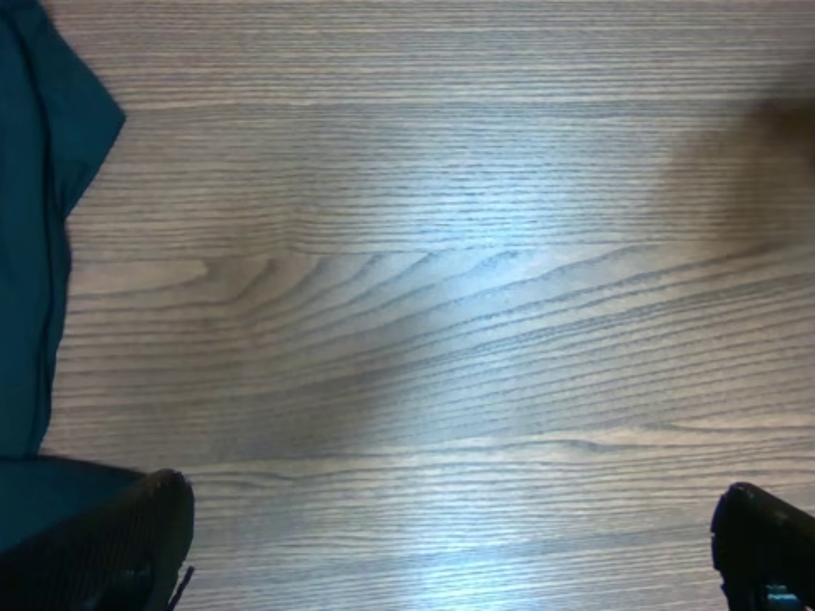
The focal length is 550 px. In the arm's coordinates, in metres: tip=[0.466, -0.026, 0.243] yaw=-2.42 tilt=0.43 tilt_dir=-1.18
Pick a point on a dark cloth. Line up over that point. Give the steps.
Dark cloth: at (16, 111)
Where the gripper would land: (395, 341)
Gap right in the image ≈ -0.197 m
Gap up in the image ≈ 0.123 m
Image right, in the arm's axes = (cos(yaw), sin(yaw)) = (cos(-2.42), sin(-2.42)) = (-0.751, -0.661)
Image up, in the arm's axes = (-sin(yaw), cos(yaw)) = (0.661, -0.751)
Move = gap right × image right + gap up × image up = -0.197 × (-0.751, -0.661) + 0.123 × (0.661, -0.751) = (0.229, 0.038) m
New position = tip + move = (0.466, -0.026) + (0.229, 0.038) = (0.695, 0.012) m
Distance to move = √(0.229² + 0.038²) = 0.232 m
Lined up to begin with (within 0.02 m)? 0.232 ≥ 0.02, so no
